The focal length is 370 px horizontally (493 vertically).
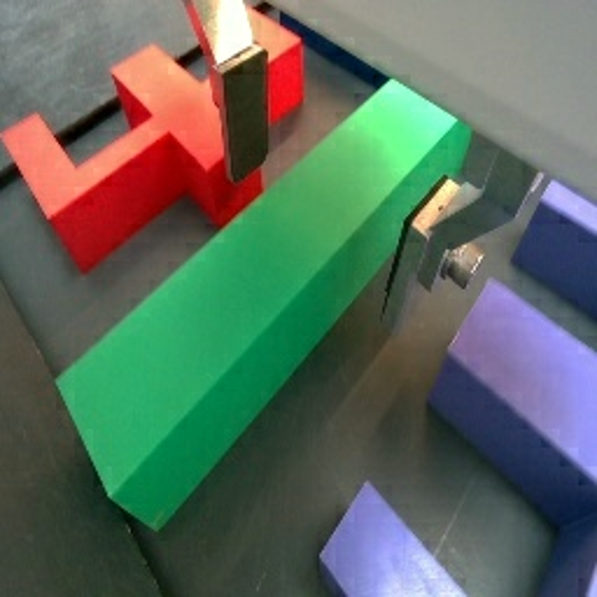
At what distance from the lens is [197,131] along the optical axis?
0.591 ft

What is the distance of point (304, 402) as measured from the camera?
14.6cm

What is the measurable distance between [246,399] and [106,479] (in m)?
0.048

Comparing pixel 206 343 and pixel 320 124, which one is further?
pixel 320 124

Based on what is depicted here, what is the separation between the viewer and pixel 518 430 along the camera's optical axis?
11.2 centimetres

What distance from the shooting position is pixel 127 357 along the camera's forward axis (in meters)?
0.116

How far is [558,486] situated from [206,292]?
0.121m

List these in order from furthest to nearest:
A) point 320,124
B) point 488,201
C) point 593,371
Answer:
point 320,124 → point 593,371 → point 488,201

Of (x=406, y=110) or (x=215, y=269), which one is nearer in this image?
(x=215, y=269)

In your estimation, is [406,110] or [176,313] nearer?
[176,313]

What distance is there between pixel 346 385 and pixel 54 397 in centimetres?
11.4

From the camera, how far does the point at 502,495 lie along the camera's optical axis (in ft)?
0.415

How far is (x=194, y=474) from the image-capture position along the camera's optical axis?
0.128 metres

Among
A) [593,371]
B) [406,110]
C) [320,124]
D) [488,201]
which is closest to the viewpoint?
[488,201]

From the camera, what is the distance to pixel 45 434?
4.98 inches

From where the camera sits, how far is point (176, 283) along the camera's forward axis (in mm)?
129

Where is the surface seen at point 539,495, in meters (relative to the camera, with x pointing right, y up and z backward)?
(0.083, -0.049, -0.120)

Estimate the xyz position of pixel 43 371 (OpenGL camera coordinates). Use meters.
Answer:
(-0.100, -0.021, -0.146)

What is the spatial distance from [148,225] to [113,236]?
0.061ft

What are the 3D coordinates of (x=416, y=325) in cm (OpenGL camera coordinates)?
(5.4, -0.8, -15.9)

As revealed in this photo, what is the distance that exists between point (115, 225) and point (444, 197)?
6.02 inches

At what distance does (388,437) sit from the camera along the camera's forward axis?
0.138 metres
